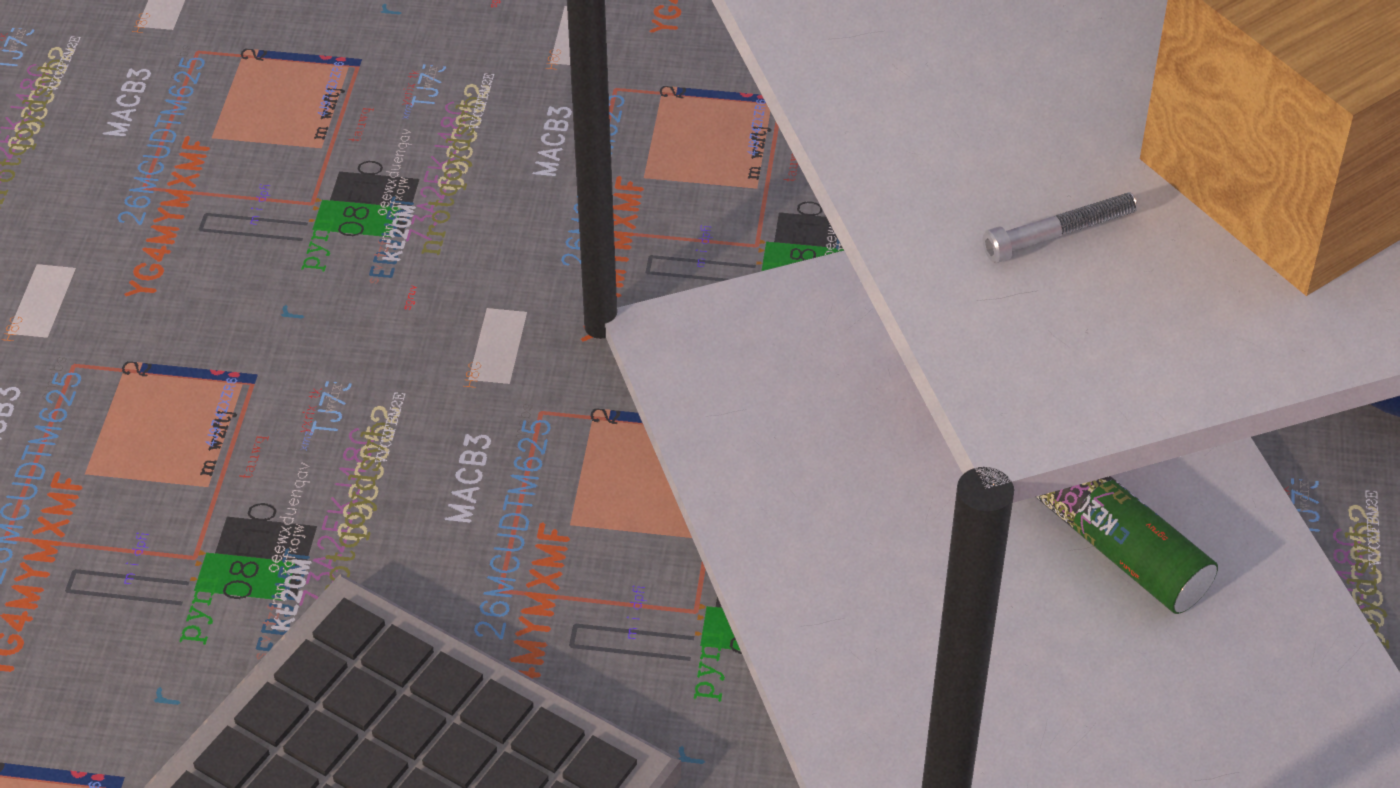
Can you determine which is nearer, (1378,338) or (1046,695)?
(1378,338)

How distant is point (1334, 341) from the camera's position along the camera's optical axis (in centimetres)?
55.5

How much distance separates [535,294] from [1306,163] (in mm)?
413

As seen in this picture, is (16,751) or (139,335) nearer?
(16,751)

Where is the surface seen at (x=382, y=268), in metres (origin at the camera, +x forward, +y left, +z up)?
(0.919, 0.115, 0.045)

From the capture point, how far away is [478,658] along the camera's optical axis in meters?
0.790

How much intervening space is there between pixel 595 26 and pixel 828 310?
15.6 cm

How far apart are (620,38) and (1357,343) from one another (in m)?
0.496

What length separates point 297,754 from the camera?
2.504ft

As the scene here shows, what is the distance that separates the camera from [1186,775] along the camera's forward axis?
76.9 cm

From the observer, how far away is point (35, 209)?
0.939 m

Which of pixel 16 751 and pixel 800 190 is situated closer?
pixel 16 751

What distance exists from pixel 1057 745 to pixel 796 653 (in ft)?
0.282

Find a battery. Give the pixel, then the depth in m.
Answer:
(1136, 541), 0.803 m

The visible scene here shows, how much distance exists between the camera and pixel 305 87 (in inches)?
38.69

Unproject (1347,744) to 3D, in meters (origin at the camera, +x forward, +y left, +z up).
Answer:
(0.776, -0.198, -0.107)

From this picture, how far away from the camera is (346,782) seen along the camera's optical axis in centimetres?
75.7

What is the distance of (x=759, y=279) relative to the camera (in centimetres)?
90.5
